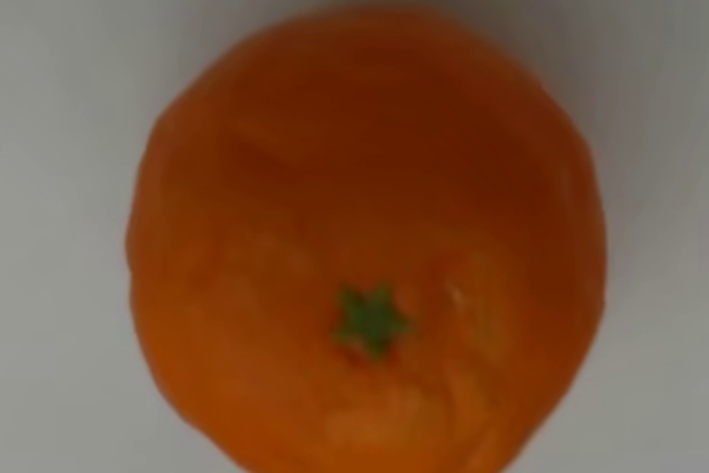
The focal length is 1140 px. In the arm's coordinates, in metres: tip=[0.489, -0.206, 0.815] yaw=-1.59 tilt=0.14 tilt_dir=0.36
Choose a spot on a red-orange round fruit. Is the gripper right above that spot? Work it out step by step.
Red-orange round fruit: at (367, 238)
Going straight down, the gripper lands at: (347, 227)
Offset right in the image ~ 0.003 m
Offset up in the image ~ -0.001 m
Image right, in the arm's axes = (cos(yaw), sin(yaw)) = (cos(-1.59), sin(-1.59)) = (-0.019, -1.000)
Image up, in the arm's axes = (-sin(yaw), cos(yaw)) = (1.000, -0.019)
Move = offset right * image right + offset up * image up = 0.003 * (-0.019, -1.000) + (-0.001) * (1.000, -0.019) = (-0.001, -0.003) m
New position = tip + move = (0.489, -0.206) + (-0.001, -0.003) = (0.488, -0.209) m
Length of the move = sqrt((-0.001)**2 + (-0.003)**2) = 0.003 m
Lined up (within 0.02 m)? 0.003 < 0.02, so yes
